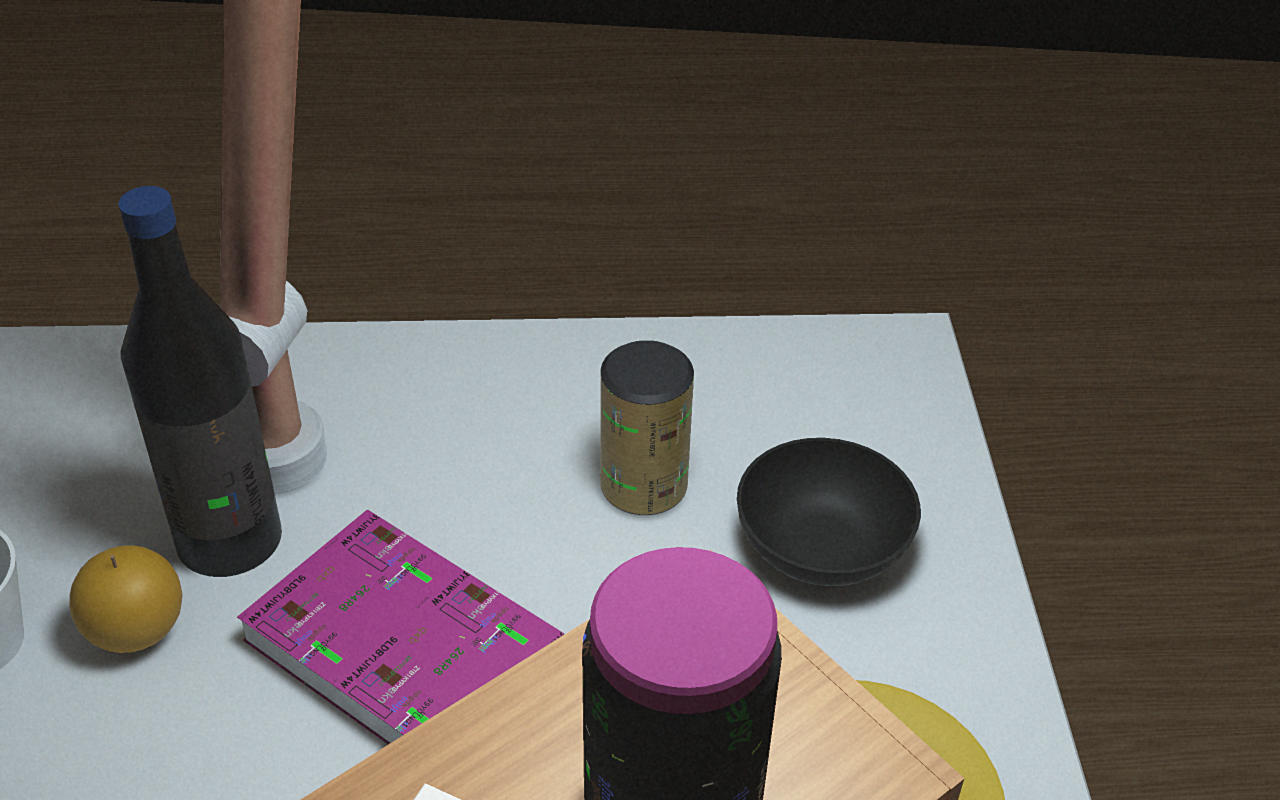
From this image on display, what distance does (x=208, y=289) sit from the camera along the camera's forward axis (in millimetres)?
2659

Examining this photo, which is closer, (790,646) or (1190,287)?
(790,646)

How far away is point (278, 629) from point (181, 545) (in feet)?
0.362

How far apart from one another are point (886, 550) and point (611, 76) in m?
2.234

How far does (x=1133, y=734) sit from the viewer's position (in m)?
2.027

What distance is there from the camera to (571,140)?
3010mm

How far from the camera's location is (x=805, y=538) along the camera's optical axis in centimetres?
112.3

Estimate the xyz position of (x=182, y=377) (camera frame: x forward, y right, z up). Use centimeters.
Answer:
(96.3, -28.7, 1.4)

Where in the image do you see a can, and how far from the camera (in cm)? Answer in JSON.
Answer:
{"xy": [645, 426], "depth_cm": 107.3}

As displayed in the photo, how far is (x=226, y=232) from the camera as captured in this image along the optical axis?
3.283 ft

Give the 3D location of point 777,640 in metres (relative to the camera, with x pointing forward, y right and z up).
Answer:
(0.582, 0.052, -0.091)

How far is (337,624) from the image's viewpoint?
1.030 meters

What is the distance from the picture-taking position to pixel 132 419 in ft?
3.956

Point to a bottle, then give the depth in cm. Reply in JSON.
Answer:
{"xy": [194, 403], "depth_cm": 97.7}

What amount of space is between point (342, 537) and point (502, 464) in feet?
0.483

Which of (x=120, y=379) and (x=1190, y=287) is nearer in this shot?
(x=120, y=379)

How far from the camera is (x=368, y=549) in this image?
42.46 inches

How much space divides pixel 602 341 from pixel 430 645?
1.167 feet

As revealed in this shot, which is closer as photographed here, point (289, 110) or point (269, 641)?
point (289, 110)
